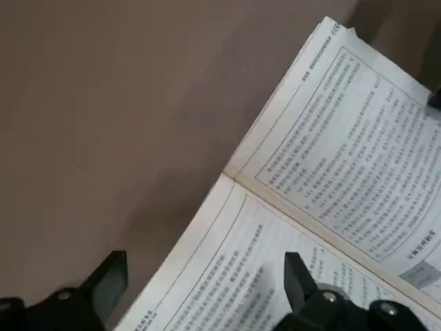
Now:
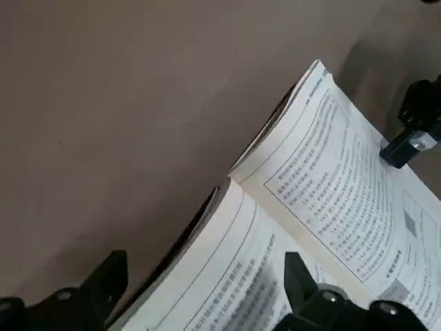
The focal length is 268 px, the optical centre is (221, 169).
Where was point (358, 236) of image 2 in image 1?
[370, 219]
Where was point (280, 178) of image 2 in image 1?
[272, 166]
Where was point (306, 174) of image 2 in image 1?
[302, 158]
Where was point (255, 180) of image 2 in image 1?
[247, 172]
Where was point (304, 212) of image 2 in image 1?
[303, 198]
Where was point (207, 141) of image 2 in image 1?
[200, 137]
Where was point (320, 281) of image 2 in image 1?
[319, 266]
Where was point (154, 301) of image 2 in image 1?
[146, 292]
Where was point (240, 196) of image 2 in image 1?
[225, 193]
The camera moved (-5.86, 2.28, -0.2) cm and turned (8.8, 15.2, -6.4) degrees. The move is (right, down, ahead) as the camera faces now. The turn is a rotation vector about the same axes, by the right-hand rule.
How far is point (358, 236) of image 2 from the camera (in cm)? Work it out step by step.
In image 1: (370, 219)
Lens distortion: small
With the camera's turn undone = (370, 219) rotated by (-8.8, -15.2, 6.4) degrees = (283, 268)
Shift in x = 283 - 358 = -75 px
Pixels from centre = 283 - 221 = 62 px
Depth = (focal length * move right - pixels from centre * move ahead) / shift = (268 * (-5.86) - 62 * (-0.2)) / (-75) = (-1570.48 - (-12.4)) / (-75) = -1558.08 / (-75) = 20.8 cm
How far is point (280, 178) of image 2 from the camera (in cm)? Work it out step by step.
In image 1: (272, 166)
Lens distortion: small
With the camera's turn undone = (272, 166) rotated by (-8.8, -15.2, 6.4) degrees = (198, 209)
Shift in x = 198 - 280 = -82 px
Pixels from centre = 198 - 221 = -23 px
Depth = (focal length * move right - pixels from centre * move ahead) / shift = (268 * (-5.86) - (-23) * (-0.2)) / (-82) = (-1570.48 - 4.6) / (-82) = -1575.08 / (-82) = 19.2 cm
